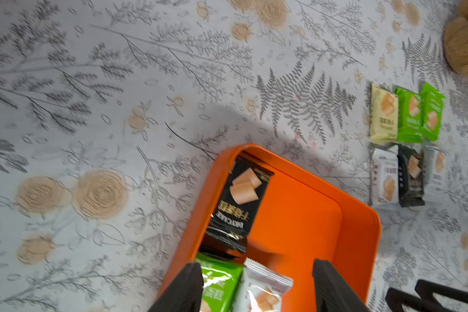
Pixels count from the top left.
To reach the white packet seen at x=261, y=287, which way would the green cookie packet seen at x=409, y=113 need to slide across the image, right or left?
left
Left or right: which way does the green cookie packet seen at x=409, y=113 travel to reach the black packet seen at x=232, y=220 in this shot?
left
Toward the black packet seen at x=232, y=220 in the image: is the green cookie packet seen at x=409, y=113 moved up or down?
down
